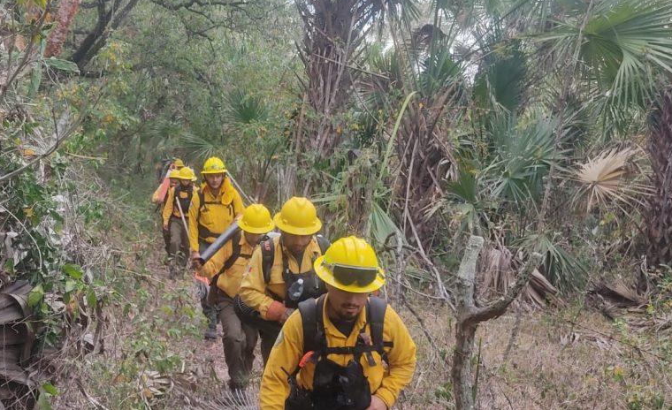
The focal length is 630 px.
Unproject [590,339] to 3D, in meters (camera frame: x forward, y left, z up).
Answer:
(6.93, -2.79, -1.48)

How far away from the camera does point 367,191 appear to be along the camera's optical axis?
7473 mm

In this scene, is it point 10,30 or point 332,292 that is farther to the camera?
point 10,30

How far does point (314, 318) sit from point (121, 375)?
206cm

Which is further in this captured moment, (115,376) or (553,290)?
(553,290)

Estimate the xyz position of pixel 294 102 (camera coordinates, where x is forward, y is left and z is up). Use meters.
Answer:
(9.05, 0.59, 1.48)

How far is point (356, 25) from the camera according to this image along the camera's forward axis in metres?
8.88

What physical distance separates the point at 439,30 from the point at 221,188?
479 cm

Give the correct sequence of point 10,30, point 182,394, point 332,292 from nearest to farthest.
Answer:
point 332,292 → point 10,30 → point 182,394

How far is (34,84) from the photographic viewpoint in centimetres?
389

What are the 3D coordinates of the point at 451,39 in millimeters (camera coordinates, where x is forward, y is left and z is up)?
(9390, -1719, 2471)

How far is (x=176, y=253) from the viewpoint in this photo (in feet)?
30.1

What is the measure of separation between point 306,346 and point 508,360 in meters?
3.74

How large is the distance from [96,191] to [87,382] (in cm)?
138

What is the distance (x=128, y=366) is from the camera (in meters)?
4.56

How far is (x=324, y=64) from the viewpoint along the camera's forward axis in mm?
8825

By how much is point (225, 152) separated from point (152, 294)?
4348 millimetres

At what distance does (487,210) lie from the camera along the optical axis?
8050mm

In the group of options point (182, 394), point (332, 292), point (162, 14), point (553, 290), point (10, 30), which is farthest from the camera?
point (162, 14)

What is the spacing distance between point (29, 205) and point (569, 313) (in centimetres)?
649

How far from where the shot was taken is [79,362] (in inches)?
139

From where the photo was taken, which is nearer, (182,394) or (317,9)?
(182,394)

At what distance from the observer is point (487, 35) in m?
10.4
